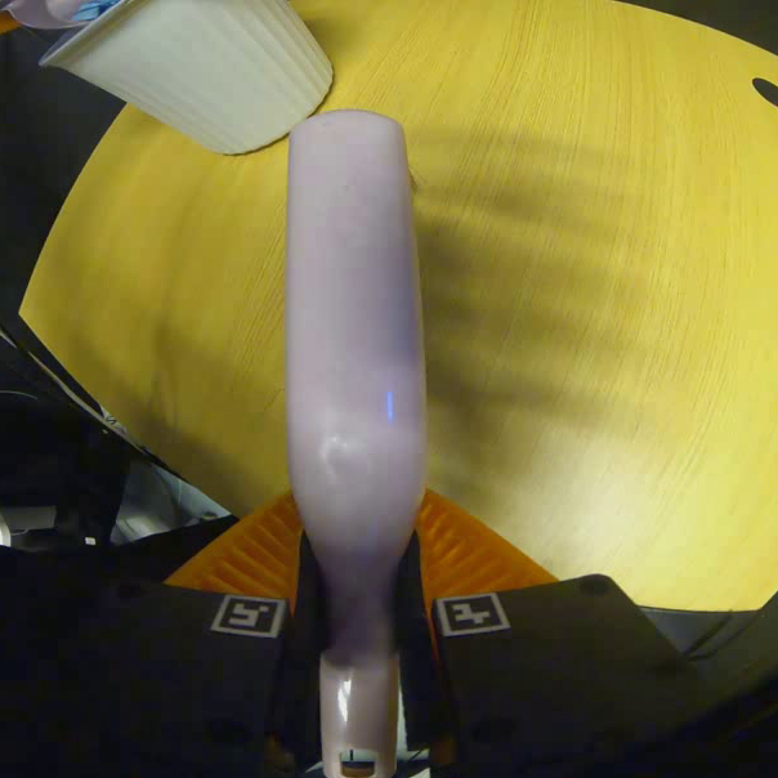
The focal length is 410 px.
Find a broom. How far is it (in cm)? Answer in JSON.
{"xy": [353, 372], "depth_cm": 8.9}
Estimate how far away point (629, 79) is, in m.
0.211
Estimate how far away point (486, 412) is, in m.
0.236
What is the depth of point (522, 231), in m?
0.239
